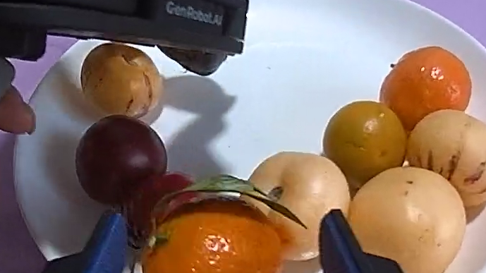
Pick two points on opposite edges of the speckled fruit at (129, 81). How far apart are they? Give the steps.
Real size ≈ 4.4 cm
Edges: (80, 76), (163, 85)
Size in the image = √((163 - 80)² + (85 - 76)²) = 83 px
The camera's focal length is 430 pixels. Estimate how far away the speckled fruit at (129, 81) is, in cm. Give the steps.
Depth = focal length × real size / size in the image = 430 × 4.4 / 83 = 22.8 cm
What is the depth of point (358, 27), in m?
0.277
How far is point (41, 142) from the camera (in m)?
0.206
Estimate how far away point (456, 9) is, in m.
0.327
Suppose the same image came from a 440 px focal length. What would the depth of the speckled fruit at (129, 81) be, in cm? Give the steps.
Depth = focal length × real size / size in the image = 440 × 4.4 / 83 = 23.3 cm
